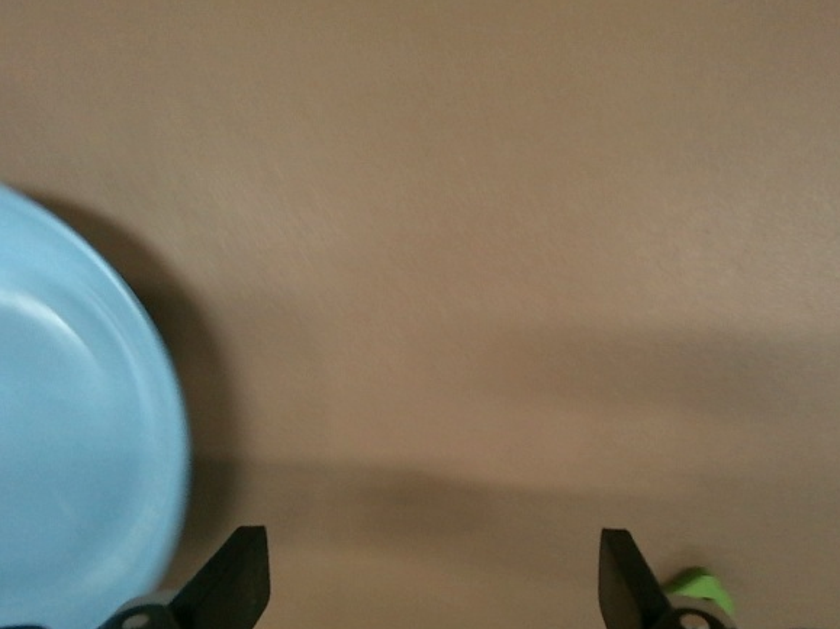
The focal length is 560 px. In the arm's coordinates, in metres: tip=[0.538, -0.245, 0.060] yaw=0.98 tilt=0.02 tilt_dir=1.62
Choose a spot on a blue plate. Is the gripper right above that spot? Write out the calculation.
Blue plate: at (95, 457)
Going straight down, the gripper lands at: (441, 486)
Gap right in the picture ≈ -0.139 m
Gap up in the picture ≈ 0.015 m
Picture right, in the arm's axes = (cos(yaw), sin(yaw)) = (cos(0.98), sin(0.98)) = (0.557, 0.830)
Picture up, in the arm's axes = (-sin(yaw), cos(yaw)) = (-0.830, 0.557)
Move = gap right · picture right + gap up · picture up = -0.139 · (0.557, 0.830) + 0.015 · (-0.830, 0.557) = (-0.090, -0.107) m
Goal = tip + move = (0.538, -0.245) + (-0.090, -0.107) = (0.448, -0.352) m
Length of the move = √((-0.090)² + (-0.107)²) = 0.140 m
Lined up (within 0.02 m)? 0.140 ≥ 0.02, so no
